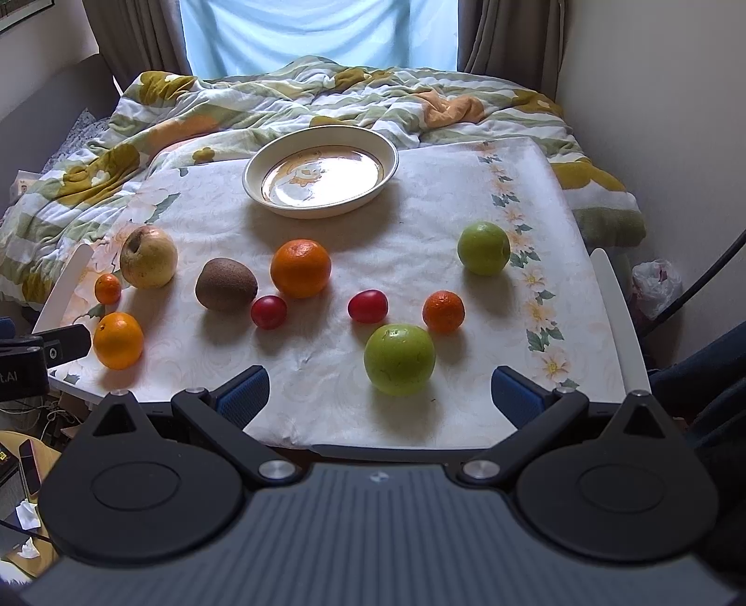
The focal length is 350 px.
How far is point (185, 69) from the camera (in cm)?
119.1
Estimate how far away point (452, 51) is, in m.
1.307
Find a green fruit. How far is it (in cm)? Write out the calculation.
Location: (400, 352)
Edges: (364, 359), (435, 359)
Apparent size = 435 - 364 = 71 px
Physical size ≈ 5.0 cm
Distance = focal length × physical size / apparent size = 350 × 5.0 / 71 = 24.6 cm
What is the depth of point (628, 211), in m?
0.523
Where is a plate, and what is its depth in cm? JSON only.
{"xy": [317, 171], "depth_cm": 43.6}
